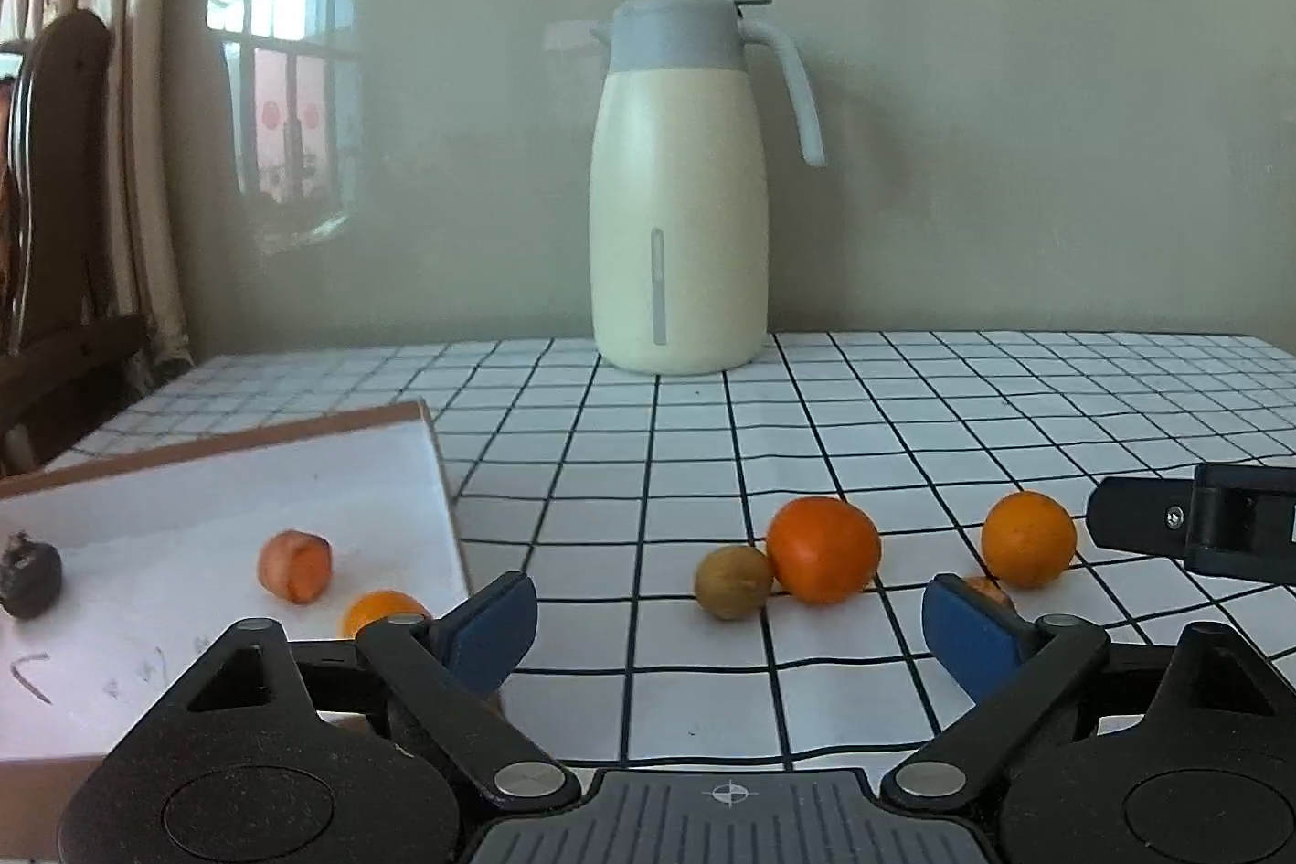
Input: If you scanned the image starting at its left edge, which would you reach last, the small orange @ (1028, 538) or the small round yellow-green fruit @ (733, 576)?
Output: The small orange
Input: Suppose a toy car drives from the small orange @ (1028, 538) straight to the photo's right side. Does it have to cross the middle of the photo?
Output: No
